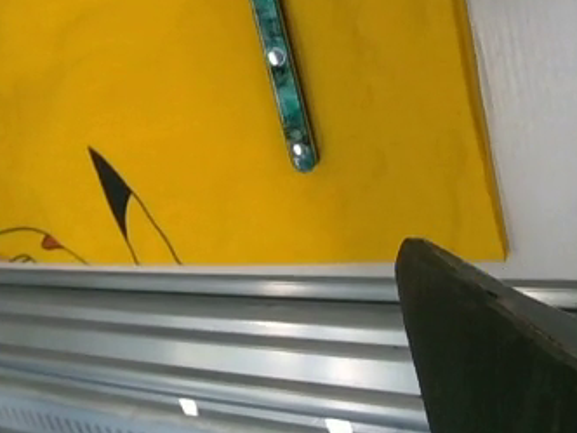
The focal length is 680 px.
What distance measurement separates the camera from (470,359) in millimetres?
116

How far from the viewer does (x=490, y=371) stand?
0.357 ft

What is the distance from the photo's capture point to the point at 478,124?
0.282 meters

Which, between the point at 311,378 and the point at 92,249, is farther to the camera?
the point at 92,249

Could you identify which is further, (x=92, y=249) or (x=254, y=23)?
(x=92, y=249)

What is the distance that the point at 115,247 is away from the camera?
41.4 centimetres

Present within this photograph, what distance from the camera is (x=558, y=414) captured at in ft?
0.294

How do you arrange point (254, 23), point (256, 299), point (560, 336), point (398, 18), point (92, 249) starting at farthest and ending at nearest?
point (92, 249) > point (256, 299) > point (254, 23) > point (398, 18) > point (560, 336)

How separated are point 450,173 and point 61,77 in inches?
8.46

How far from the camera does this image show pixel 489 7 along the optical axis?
0.860ft

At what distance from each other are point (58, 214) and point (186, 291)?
97 mm

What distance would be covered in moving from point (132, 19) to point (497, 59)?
0.567ft

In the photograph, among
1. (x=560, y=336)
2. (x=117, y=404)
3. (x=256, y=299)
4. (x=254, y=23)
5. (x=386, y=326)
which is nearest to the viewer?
(x=560, y=336)

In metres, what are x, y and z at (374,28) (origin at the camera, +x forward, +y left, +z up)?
(0.281, -0.035, 0.078)

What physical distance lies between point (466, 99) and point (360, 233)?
86 mm

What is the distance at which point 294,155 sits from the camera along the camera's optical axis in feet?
1.051

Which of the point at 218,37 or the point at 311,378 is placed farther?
the point at 311,378

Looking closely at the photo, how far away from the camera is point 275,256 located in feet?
1.189

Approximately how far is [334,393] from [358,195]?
0.424 ft

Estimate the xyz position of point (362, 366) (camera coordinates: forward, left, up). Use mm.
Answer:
(374, -38, -78)

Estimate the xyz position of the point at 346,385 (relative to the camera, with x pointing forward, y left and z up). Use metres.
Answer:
(0.386, -0.031, -0.091)

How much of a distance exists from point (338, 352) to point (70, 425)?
26.3cm

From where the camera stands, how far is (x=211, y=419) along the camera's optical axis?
1.481ft
